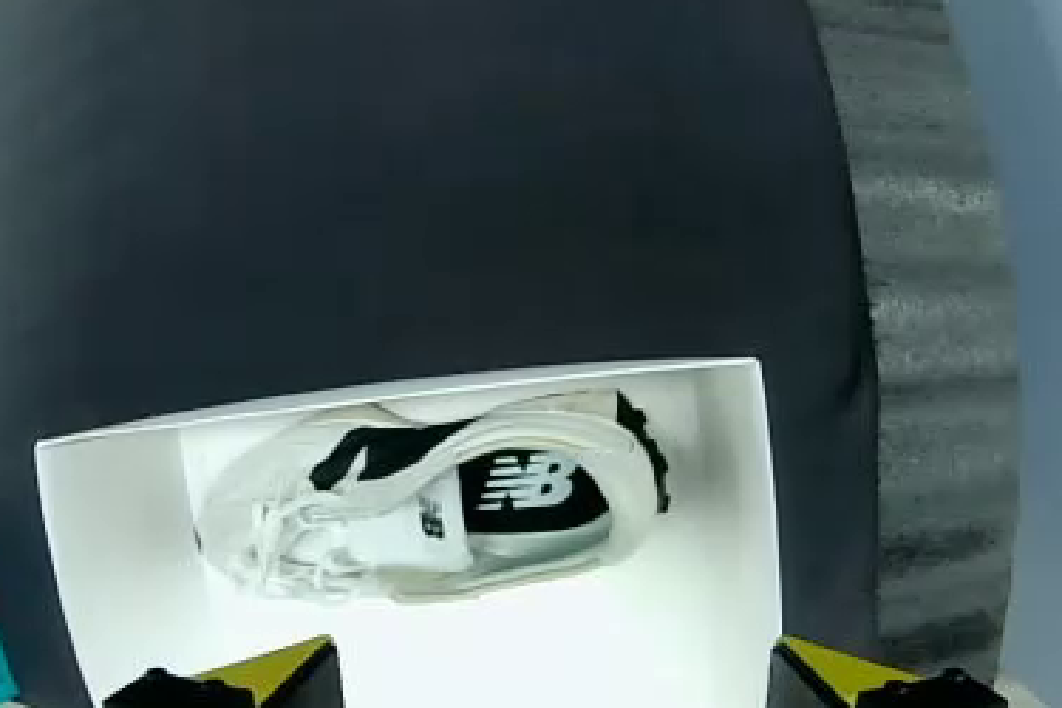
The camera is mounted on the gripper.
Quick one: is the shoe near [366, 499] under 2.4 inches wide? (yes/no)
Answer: no
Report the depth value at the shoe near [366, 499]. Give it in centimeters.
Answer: approximately 29.1 centimeters
